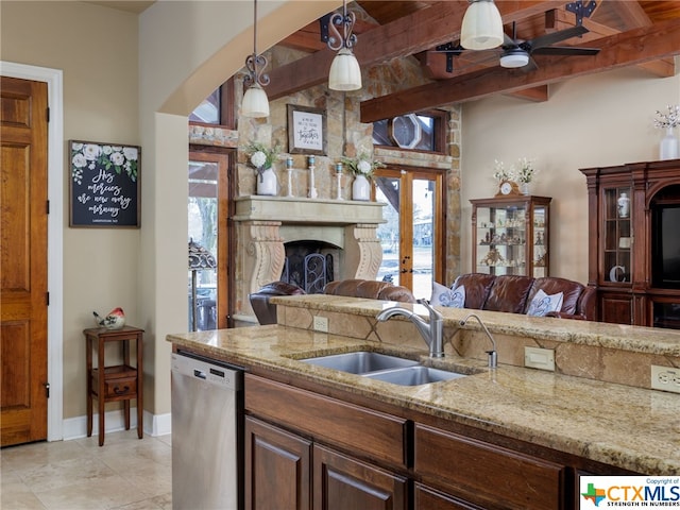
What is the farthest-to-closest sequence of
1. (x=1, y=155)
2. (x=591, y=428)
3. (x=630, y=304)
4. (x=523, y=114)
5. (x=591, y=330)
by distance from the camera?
(x=523, y=114), (x=630, y=304), (x=1, y=155), (x=591, y=330), (x=591, y=428)

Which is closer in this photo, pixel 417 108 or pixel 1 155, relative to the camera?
pixel 1 155

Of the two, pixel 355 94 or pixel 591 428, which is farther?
pixel 355 94

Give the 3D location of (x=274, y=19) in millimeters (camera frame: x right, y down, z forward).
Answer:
(-347, -1251, 3336)

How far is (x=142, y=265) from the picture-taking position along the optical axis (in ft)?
15.1

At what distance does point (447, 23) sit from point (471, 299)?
2.59m

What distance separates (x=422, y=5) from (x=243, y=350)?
5.73 m

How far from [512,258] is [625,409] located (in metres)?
6.16

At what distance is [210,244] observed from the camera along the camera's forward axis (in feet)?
21.3

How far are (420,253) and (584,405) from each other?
6.61 m

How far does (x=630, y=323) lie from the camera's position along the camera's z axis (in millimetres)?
6441

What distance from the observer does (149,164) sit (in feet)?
14.7

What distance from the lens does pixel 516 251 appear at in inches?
299

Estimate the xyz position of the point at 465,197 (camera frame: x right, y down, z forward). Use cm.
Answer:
(173, -80, 863)

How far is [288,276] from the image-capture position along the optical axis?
7035 millimetres

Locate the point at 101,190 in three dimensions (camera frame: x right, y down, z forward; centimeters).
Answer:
(-168, -45, 443)

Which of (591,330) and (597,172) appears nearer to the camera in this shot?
(591,330)

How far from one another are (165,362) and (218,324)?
2024mm

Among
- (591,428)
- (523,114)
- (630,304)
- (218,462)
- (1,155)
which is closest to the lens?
(591,428)

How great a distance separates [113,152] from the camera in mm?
4473

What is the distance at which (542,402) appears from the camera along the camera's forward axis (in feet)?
5.55

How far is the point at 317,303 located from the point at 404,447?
1425mm

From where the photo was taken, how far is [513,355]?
2182 millimetres
